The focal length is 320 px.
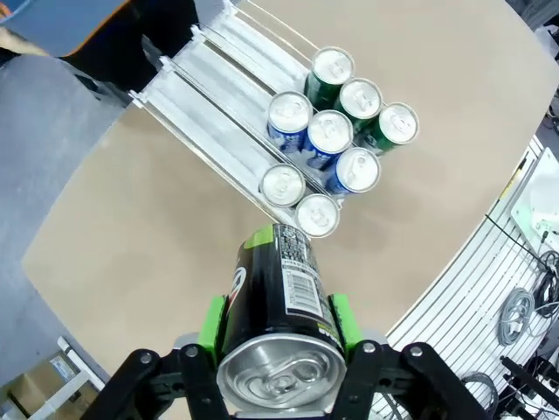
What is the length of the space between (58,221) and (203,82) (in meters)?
0.372

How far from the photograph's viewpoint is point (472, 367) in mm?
632

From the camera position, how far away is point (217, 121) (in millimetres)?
484

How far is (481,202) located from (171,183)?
1.792 feet

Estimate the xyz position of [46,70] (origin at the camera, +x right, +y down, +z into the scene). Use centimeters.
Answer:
(-139.6, -84.1, 135.7)

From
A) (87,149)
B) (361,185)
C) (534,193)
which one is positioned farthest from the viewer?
(87,149)

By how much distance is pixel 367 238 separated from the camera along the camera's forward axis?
1.618ft

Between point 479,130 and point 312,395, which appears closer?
point 312,395

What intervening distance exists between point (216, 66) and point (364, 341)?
49.7 centimetres

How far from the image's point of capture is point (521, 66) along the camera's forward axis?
492 millimetres

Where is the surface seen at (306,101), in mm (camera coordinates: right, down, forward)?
(29, -129, 351)

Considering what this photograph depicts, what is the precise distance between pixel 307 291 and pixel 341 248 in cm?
37.7

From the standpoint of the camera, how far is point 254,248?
6.60 inches

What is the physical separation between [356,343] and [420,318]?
622 mm

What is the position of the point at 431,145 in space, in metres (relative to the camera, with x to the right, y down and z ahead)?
(0.259, -0.114, 0.492)

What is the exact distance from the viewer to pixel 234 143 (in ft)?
1.588

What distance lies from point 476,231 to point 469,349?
11.76 inches

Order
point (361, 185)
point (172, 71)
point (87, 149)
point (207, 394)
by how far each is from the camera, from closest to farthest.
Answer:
point (207, 394) < point (361, 185) < point (172, 71) < point (87, 149)

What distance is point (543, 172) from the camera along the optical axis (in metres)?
0.609

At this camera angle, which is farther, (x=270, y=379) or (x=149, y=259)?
(x=149, y=259)

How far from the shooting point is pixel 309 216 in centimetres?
36.6

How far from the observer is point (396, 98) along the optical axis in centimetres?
49.0

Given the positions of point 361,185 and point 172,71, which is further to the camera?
point 172,71
